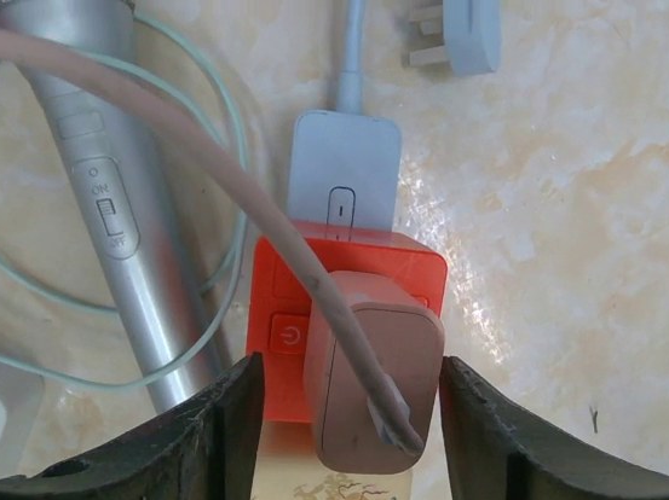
State whether the silver microphone appears left or right of the gripper.
left
What's the approach distance from the fingertips to the silver microphone?
85 millimetres
